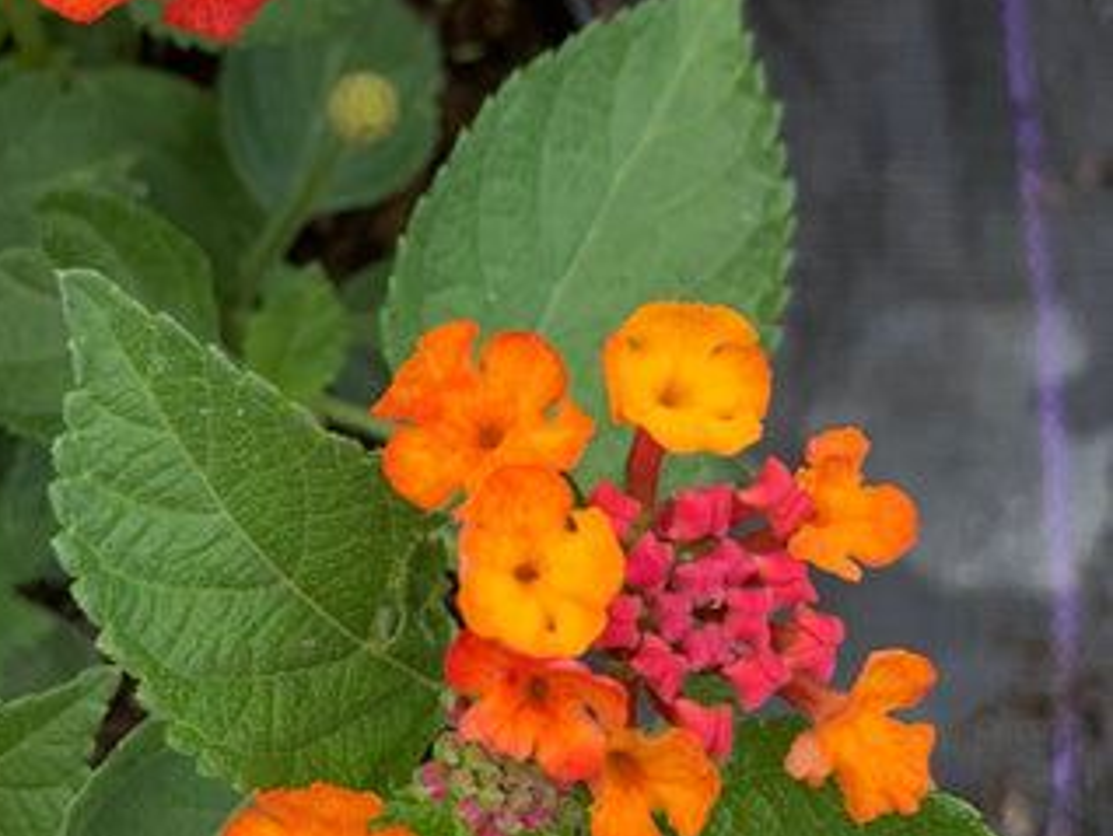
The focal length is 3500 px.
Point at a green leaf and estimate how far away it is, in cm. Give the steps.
Position in the image: (243, 561)
Endpoints: (64, 281), (393, 781)
Span in the image = √((393 − 64)² + (781 − 281)²) = 599 px
True span ≈ 3.9 cm
Depth = focal length × true span / span in the image = 3500 × 3.9 / 599 = 22.8 cm
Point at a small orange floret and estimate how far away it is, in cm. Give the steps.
Position in the image: (477, 414)
Endpoints: (383, 452), (568, 383)
Span in the image = √((568 − 383)² + (452 − 383)²) = 197 px
True span ≈ 1.2 cm
Depth = focal length × true span / span in the image = 3500 × 1.2 / 197 = 21.3 cm
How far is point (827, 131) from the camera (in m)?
0.388
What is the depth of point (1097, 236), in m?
0.390
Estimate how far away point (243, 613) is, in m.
0.230
